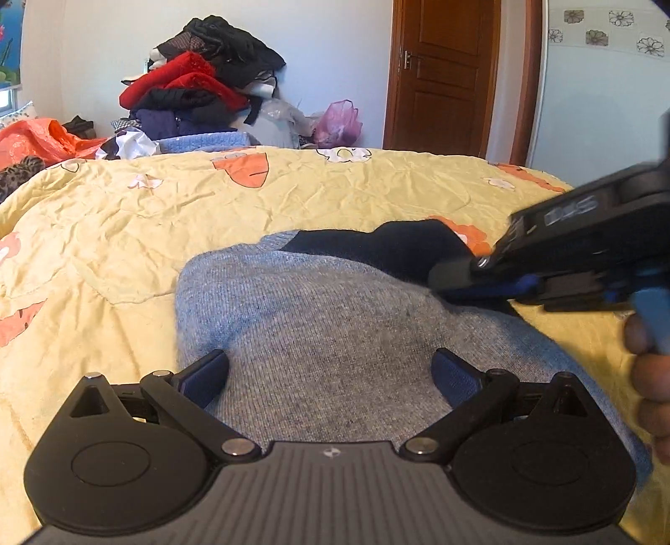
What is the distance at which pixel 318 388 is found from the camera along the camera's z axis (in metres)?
0.121

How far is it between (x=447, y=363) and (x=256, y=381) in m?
0.078

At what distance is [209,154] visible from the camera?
21.43 inches

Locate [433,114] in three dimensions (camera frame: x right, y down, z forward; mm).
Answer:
(782, -1251, 2055)

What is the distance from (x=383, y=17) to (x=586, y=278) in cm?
241.2

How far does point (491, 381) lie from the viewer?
3.45 inches

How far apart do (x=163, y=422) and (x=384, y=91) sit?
2.429 metres

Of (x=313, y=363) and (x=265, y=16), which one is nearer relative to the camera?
(x=313, y=363)

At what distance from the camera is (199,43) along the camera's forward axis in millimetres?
1227

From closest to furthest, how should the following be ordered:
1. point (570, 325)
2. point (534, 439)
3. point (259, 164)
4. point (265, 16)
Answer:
point (534, 439)
point (570, 325)
point (259, 164)
point (265, 16)

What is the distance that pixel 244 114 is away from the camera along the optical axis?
154.9 cm

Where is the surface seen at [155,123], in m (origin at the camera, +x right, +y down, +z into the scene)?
(-0.840, -0.747, 1.195)

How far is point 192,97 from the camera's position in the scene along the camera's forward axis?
3.998 ft

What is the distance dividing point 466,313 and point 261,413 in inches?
4.60

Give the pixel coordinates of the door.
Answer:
(444, 76)

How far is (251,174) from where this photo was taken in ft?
1.410

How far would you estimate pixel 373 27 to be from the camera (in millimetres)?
1686
